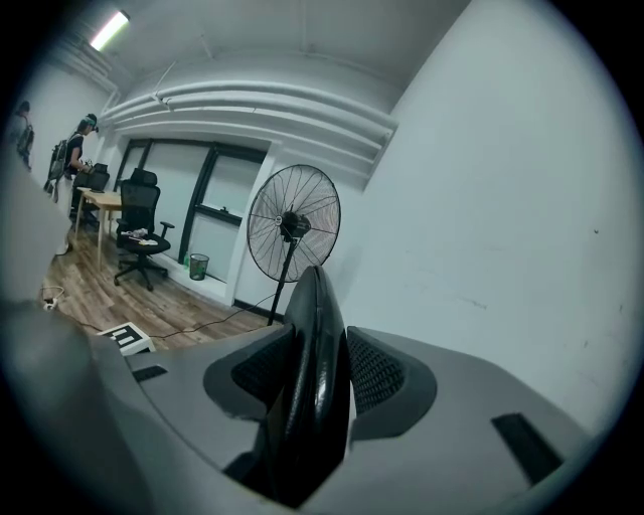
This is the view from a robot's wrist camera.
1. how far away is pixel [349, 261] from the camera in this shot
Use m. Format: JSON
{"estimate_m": 1.143}
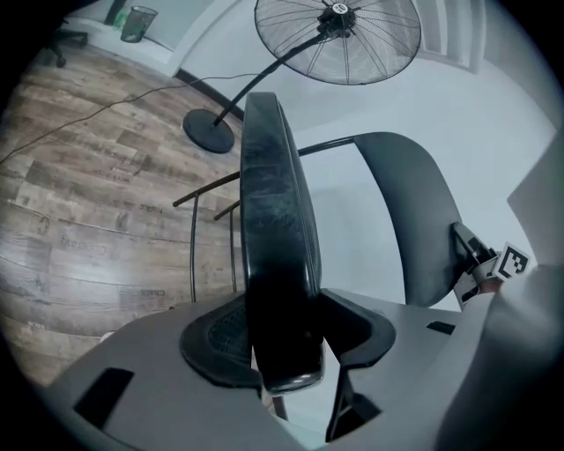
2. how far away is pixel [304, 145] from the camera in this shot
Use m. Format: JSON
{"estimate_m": 0.766}
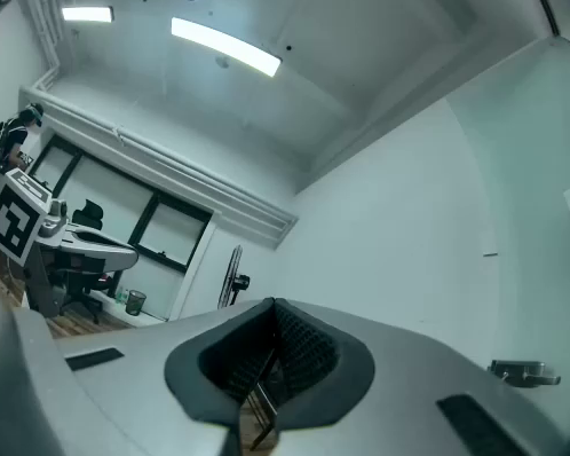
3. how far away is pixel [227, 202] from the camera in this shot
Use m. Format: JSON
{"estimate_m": 2.357}
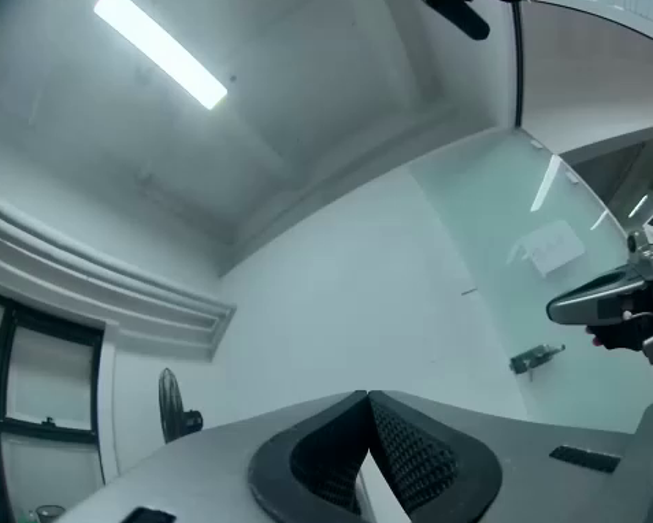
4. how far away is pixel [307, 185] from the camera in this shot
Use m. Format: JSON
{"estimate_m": 2.286}
